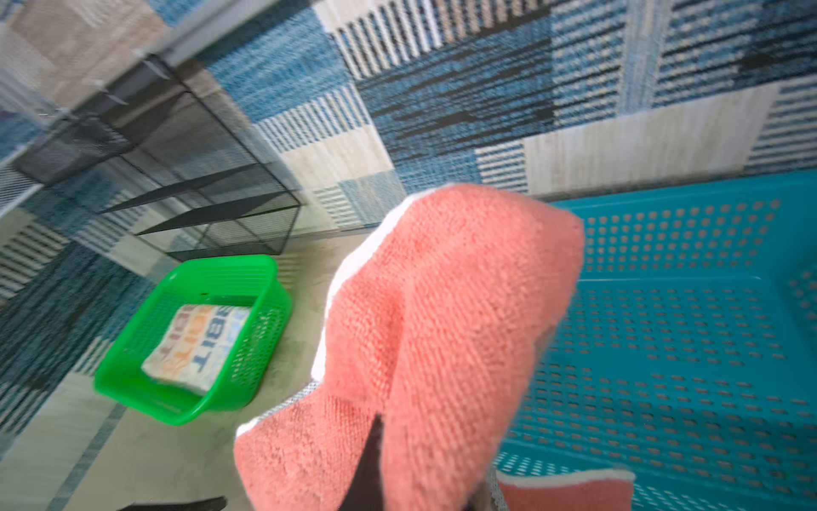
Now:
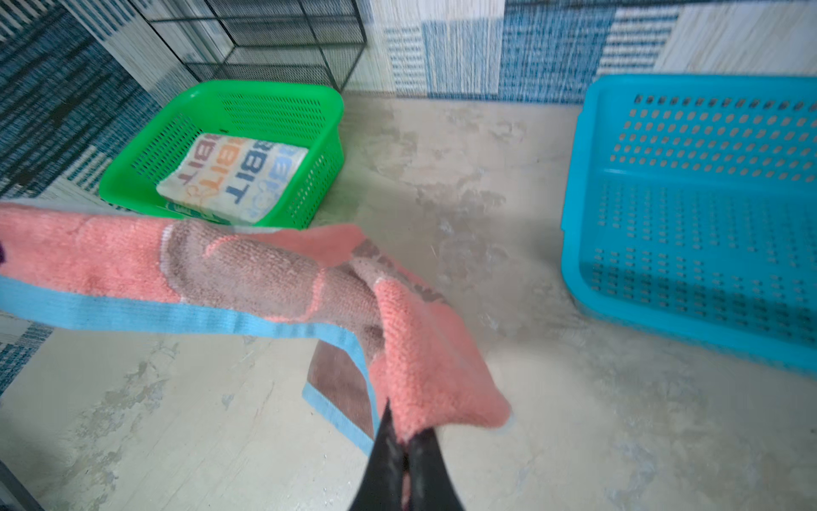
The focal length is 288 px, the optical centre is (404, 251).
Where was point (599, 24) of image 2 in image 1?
[466, 160]
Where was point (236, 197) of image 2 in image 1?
[200, 365]
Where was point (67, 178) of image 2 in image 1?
[75, 371]
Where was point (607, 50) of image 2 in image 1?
[483, 174]
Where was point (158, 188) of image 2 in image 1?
[143, 366]
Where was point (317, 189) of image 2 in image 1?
[264, 345]
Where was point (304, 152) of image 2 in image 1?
[248, 314]
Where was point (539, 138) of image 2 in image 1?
hidden
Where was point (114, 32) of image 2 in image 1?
[115, 243]
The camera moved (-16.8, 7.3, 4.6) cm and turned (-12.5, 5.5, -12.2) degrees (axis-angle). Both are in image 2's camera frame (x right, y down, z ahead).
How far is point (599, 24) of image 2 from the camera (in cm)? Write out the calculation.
In image 1: (466, 160)
Lens distortion: small, but non-square pixels can throw off triangulation
Depth ≈ 38.7 cm
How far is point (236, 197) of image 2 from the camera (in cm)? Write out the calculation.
In image 1: (200, 365)
Lens distortion: small
Corrected for the turn = (200, 365) rotated by (12.5, -5.5, 12.2) degrees = (152, 255)
Disparity in x = 152 - 236 = -84 px
Pixels from centre = 152 - 404 = -252 px
Depth = (focal length * move right - pixels from centre * move ahead) / disparity = (288 * (-16.8) - (-252) * 4.6) / (-84) = (-4838.4 - (-1159.2)) / (-84) = -3679.2 / (-84) = 43.8 cm
